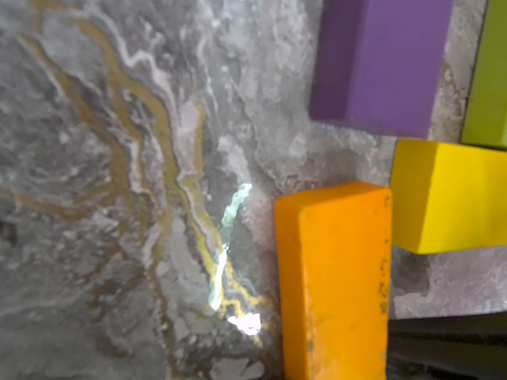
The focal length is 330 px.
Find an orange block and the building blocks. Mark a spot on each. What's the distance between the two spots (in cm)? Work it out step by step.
Orange block: pixel (334, 319), depth ~ 8.4 cm
Building blocks: pixel (466, 196), depth ~ 9.9 cm
Difference in the image plane ~ 5.2 cm
Depth difference = 9.9 - 8.4 = 1.5 cm
Distance = sqrt(difference in the image plane**2 + depth difference**2) = sqrt(5.2**2 + 1.5**2) = 5.4 cm
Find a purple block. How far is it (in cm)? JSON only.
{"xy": [383, 22], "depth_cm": 7.1}
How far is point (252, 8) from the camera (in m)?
0.072
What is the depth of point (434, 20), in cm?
7.9
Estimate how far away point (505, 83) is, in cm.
10.2
